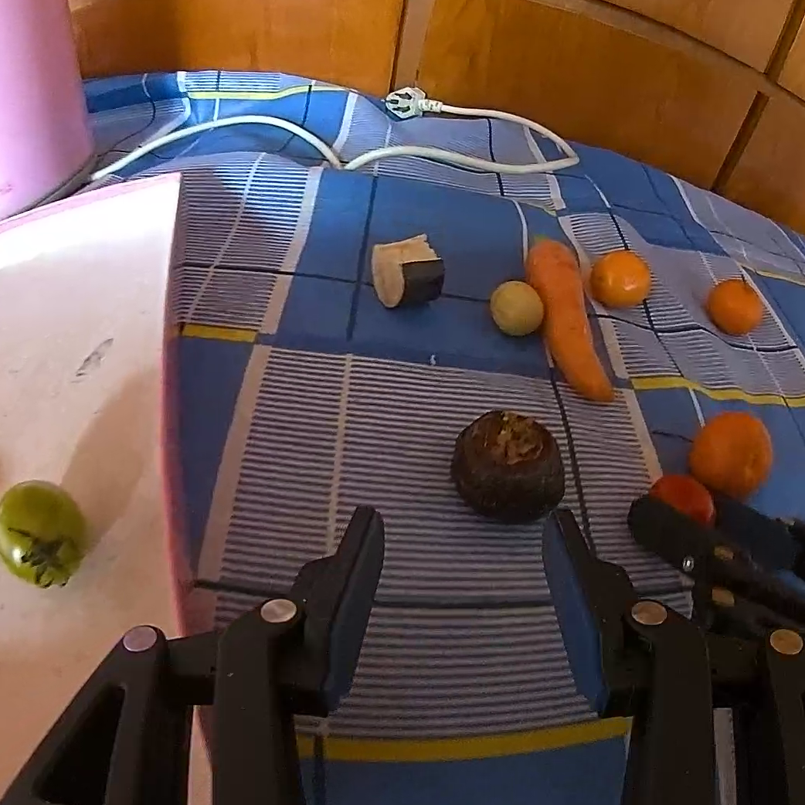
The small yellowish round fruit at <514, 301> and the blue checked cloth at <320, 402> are ten centimetres apart.
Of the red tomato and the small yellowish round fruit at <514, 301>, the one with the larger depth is the small yellowish round fruit.
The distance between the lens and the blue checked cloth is eighteen centimetres.
